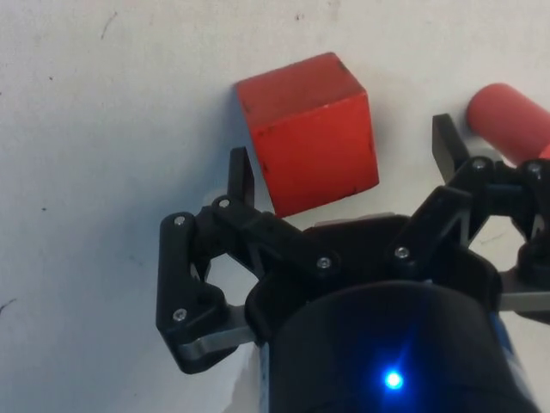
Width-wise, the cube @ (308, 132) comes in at 4.9 centimetres.
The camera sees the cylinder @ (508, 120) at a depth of 25.1 centimetres.
